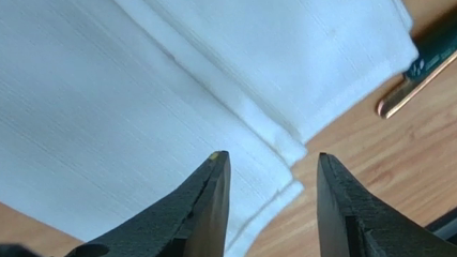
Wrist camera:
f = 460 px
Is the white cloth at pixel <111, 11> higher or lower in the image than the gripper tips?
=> Higher
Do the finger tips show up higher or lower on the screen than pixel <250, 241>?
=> Higher
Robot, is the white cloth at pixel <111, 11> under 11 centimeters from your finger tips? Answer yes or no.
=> Yes
